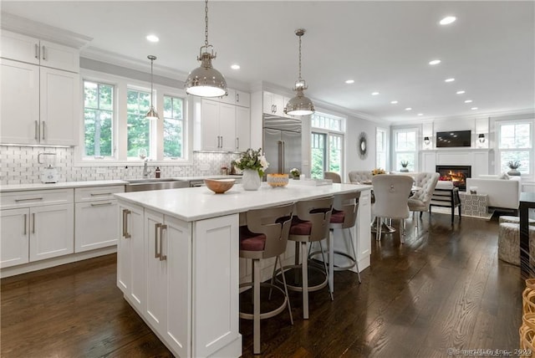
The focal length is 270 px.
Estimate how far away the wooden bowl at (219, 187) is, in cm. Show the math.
Edges: (203, 181), (235, 181)
Real size ≈ 28.2 cm
Size in the image = 235 - 203 = 32 px
Distance from the camera = focal length · real size / size in the image = 270 · 28.2 / 32 = 237.9 cm
